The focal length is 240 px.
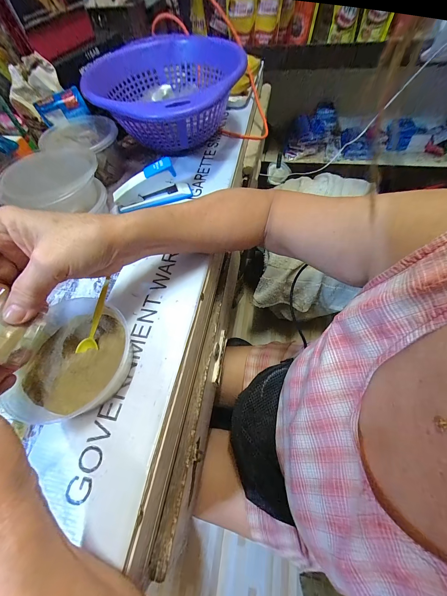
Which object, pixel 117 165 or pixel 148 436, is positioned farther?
pixel 117 165

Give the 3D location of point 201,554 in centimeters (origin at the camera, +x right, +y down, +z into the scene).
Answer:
(-6.5, 76.1, 70.2)

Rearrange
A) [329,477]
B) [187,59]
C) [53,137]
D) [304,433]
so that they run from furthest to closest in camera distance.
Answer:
[187,59] > [53,137] > [304,433] > [329,477]

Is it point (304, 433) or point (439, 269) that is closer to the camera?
point (439, 269)

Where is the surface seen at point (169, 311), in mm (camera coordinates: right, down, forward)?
(-63, 16, 276)

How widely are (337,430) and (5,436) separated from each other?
0.270 metres

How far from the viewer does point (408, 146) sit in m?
0.851

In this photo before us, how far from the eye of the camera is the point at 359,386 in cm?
23.0

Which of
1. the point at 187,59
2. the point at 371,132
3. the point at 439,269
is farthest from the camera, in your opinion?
the point at 371,132

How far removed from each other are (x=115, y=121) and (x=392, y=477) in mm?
569

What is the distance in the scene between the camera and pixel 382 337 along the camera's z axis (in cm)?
20.8

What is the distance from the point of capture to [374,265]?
0.230 meters

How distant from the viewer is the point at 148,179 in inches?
13.33

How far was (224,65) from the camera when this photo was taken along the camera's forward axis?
0.424 m

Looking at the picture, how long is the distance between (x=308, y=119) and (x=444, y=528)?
40.33 inches

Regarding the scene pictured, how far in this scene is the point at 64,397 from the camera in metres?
0.217

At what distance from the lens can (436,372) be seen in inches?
6.47

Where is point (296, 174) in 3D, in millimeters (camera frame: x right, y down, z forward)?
(259, -438, 839)

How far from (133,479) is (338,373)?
0.214 meters

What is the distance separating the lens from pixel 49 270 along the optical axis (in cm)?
17.2

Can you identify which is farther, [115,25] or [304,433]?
[115,25]

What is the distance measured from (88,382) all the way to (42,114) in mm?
440

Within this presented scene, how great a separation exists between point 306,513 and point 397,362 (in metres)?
0.181
